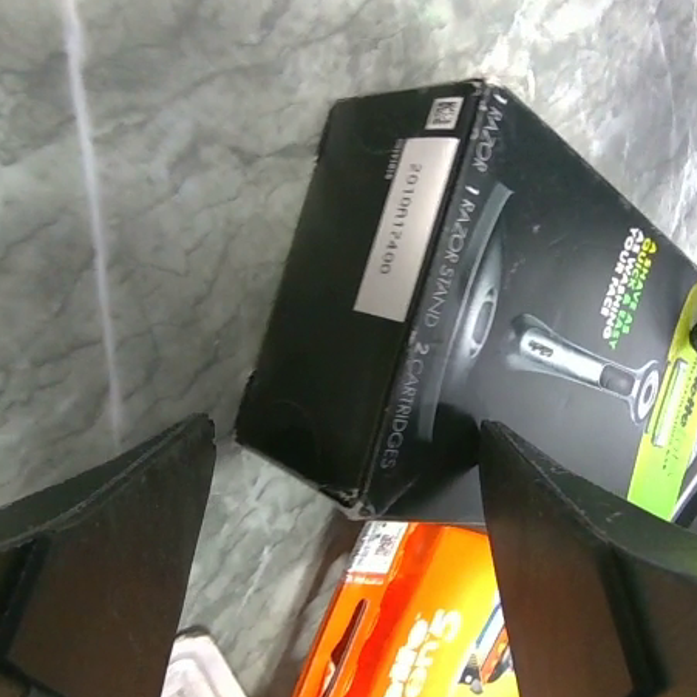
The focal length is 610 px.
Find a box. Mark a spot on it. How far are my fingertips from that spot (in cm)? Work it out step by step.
Where the fingertips would meet: pixel (344, 431), depth ≈ 14.9 cm
Box: pixel (472, 278), depth ≈ 13.5 cm
Forward = object depth - fingertip depth = 13.5 - 14.9 = -1.4 cm
Right of the fingertips ≈ 2.9 cm
Down from the fingertips ≈ -3.6 cm
Total distance = √(forward² + right² + down²) = √((-1.4)² + 2.9² + (-3.6)²) = 4.8 cm
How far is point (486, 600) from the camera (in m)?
0.225
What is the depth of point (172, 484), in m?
0.117
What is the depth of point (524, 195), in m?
0.141
